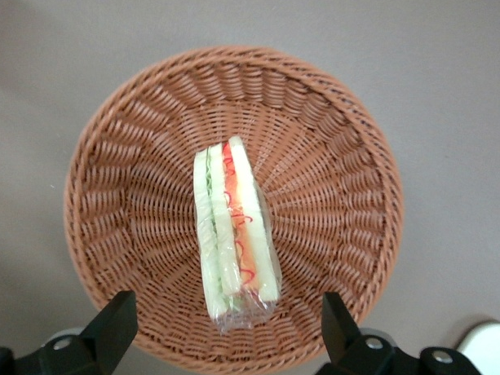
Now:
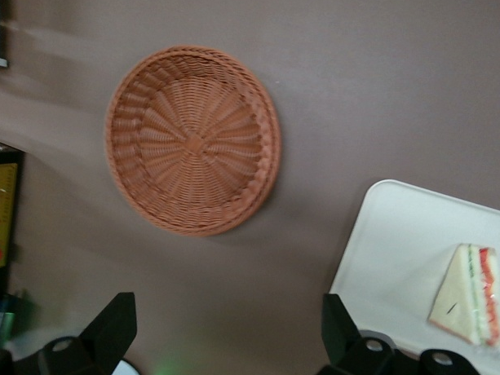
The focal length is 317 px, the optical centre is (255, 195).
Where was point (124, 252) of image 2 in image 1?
hidden
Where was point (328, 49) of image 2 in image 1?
[472, 123]
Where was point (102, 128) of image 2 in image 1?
[59, 141]
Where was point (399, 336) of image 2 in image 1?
out of view
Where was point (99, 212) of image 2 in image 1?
[15, 282]
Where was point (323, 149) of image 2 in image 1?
[424, 262]
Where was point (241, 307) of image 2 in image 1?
out of view
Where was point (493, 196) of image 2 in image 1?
out of view
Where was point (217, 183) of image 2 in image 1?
hidden
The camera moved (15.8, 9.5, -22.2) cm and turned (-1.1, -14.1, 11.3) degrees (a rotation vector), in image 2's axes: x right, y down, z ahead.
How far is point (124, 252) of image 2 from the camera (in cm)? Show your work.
Match in image 1: hidden, so can't triangulate
Depth by eye ≈ 61.8 cm
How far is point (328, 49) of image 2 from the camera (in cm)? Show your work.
Match in image 1: (472, 123)
Lens distortion: small
With the camera's turn undone = (472, 123) rotated by (1.1, 14.1, -11.3) degrees = (589, 39)
Shift in x = 589 − 328 = 261 px
Pixels from centre = 589 − 255 = 334 px
Depth = (focal length × move right − pixels from centre × move ahead) ÷ shift = (317 × 15.8 − 334 × (-22.2)) ÷ 261 = (5008.6 − (-7414.8)) ÷ 261 = 12423.4 ÷ 261 = 47.6 cm
